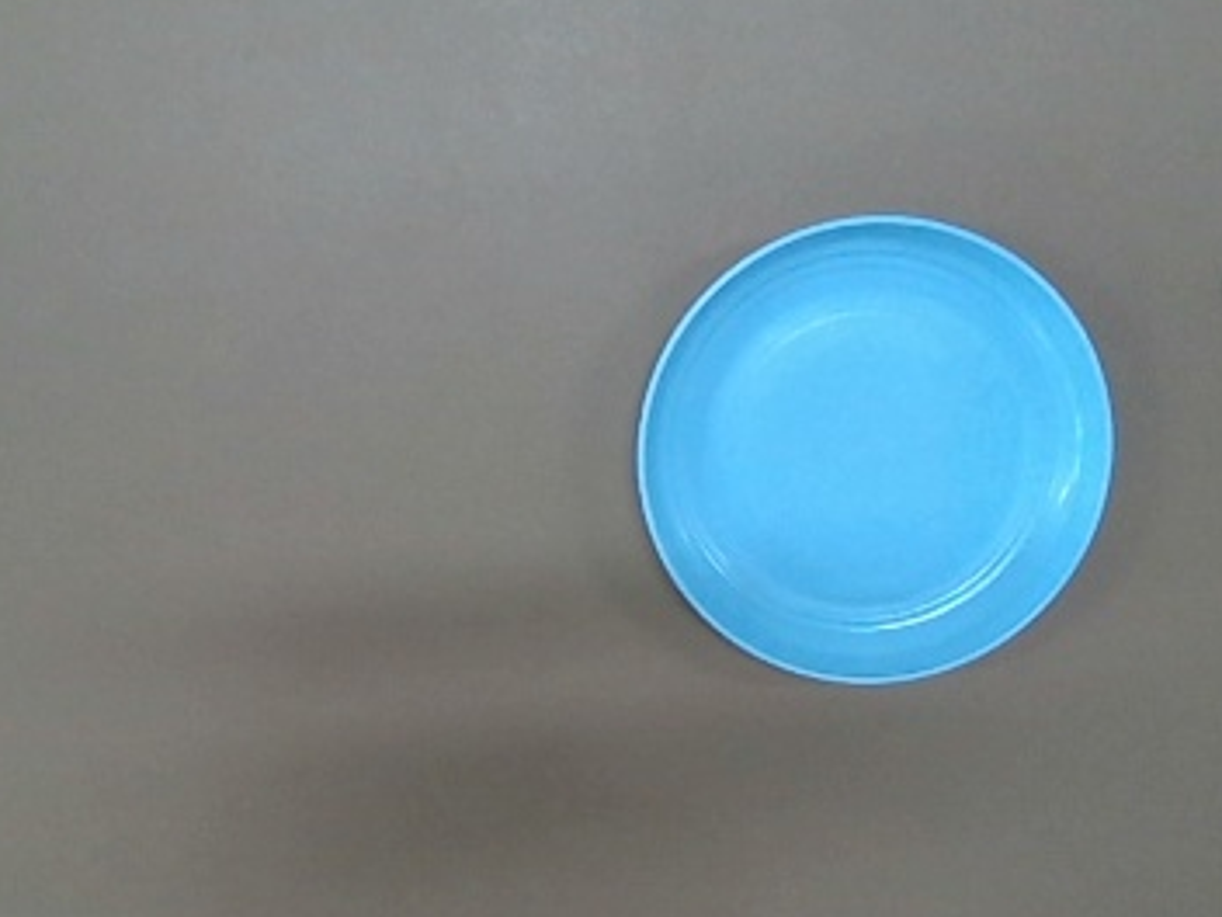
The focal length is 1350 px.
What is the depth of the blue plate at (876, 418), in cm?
56.1
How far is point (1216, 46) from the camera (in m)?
0.554
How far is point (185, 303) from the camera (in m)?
0.578
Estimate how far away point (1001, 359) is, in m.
0.568
